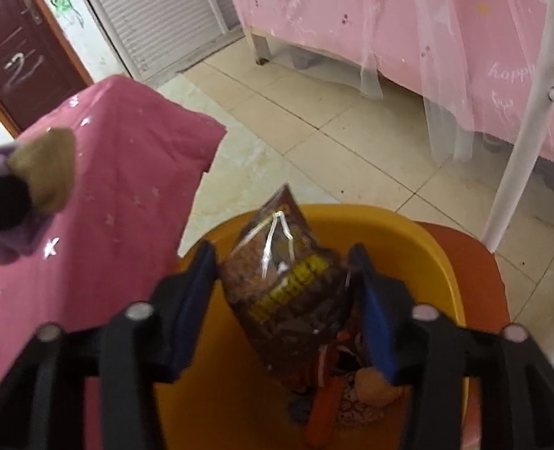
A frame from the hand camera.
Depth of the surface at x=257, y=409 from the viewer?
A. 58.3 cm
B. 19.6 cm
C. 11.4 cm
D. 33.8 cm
D
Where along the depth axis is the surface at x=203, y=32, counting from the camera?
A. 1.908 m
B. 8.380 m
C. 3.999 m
A
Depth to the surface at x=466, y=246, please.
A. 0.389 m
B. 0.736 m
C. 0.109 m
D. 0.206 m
A
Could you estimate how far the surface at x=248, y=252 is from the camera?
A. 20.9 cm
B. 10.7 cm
B
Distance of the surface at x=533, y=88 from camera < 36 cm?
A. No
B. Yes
B
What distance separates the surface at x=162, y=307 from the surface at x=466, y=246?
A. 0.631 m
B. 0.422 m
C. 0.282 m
B
